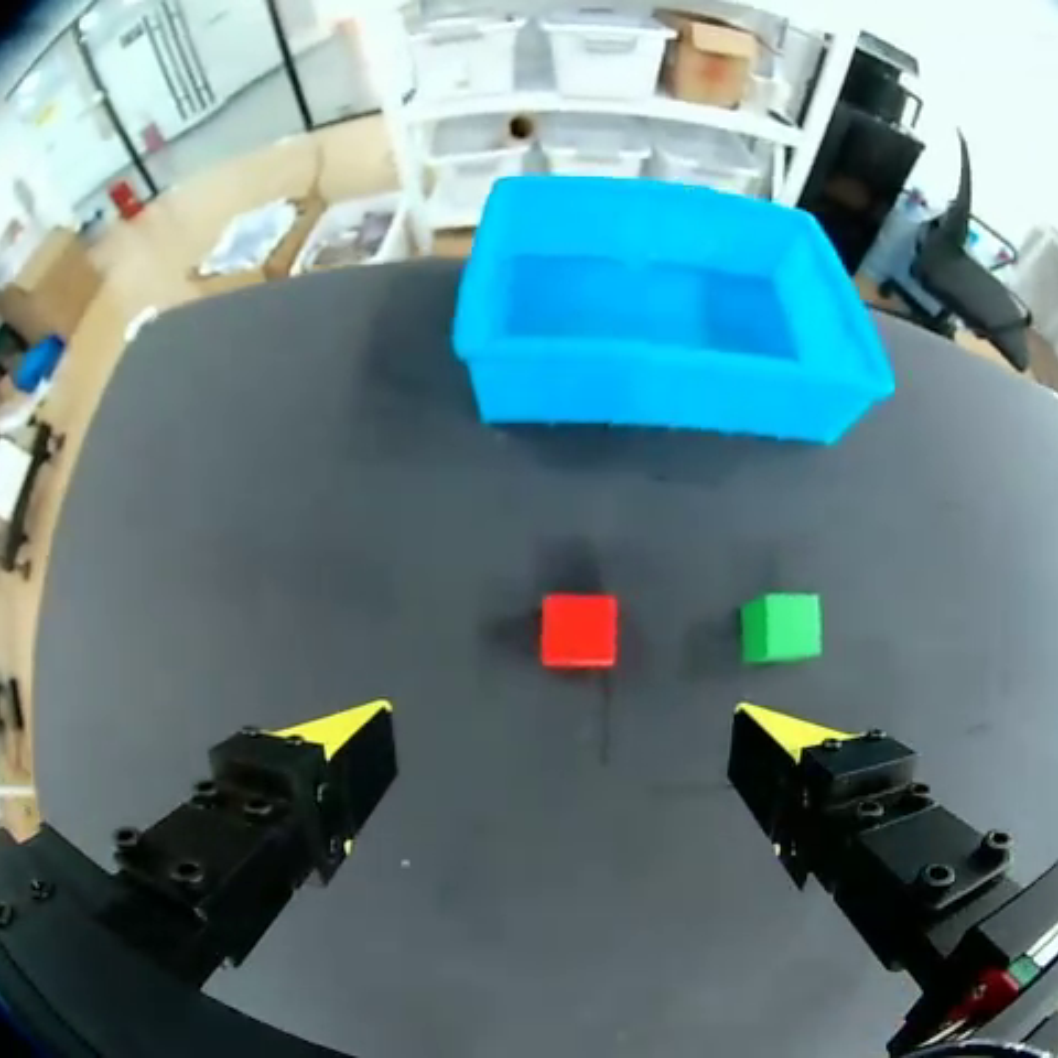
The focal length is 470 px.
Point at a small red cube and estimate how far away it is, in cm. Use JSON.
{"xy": [580, 631], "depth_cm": 19.6}
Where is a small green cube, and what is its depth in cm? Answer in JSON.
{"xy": [783, 629], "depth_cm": 19.7}
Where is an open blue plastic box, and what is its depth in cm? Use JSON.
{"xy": [664, 386], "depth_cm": 22.1}
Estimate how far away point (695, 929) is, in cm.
17.5
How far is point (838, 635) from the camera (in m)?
0.23
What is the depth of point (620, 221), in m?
0.27
